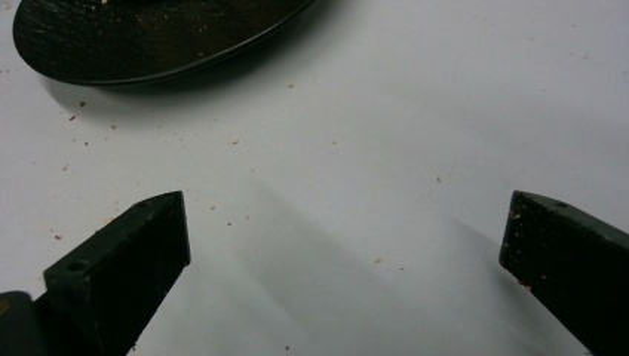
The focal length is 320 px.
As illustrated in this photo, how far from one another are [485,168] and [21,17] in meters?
0.27

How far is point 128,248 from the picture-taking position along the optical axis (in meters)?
0.06

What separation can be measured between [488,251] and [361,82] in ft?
0.30

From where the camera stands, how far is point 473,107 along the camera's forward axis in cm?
13.5

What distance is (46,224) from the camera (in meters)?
0.14

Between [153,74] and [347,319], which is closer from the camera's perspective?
[347,319]

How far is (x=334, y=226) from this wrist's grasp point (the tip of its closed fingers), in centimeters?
1.3

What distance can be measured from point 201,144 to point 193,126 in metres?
0.01

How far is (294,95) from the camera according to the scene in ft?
0.51

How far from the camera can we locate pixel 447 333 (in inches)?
3.75

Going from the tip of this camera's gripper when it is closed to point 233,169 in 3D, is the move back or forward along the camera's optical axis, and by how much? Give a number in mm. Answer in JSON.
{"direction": "forward", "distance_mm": 26}

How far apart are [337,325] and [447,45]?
136 millimetres

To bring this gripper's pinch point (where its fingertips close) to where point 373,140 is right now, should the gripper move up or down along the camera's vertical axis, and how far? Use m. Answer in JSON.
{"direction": "up", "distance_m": 0.022}

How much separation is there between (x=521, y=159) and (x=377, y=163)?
0.05m

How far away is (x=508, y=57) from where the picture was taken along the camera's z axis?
14.5 centimetres

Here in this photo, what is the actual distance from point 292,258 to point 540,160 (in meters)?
0.10

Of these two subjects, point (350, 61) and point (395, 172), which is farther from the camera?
point (350, 61)

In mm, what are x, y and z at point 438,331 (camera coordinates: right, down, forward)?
(37, 46, 96)

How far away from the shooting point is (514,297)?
0.318ft

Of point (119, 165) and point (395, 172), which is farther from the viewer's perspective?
point (119, 165)

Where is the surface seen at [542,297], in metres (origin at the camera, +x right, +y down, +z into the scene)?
(0.052, 0.028, 0.074)

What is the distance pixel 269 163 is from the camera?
0.14 meters

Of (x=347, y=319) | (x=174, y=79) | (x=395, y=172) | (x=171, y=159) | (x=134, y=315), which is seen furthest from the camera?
(x=174, y=79)

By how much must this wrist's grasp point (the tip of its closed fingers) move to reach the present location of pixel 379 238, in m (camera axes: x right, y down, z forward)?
(0.014, 0.015, 0.001)

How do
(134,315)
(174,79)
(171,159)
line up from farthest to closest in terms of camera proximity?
(174,79), (171,159), (134,315)

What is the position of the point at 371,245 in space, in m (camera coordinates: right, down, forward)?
(0.020, 0.024, 0.112)

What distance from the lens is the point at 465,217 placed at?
0.11 meters
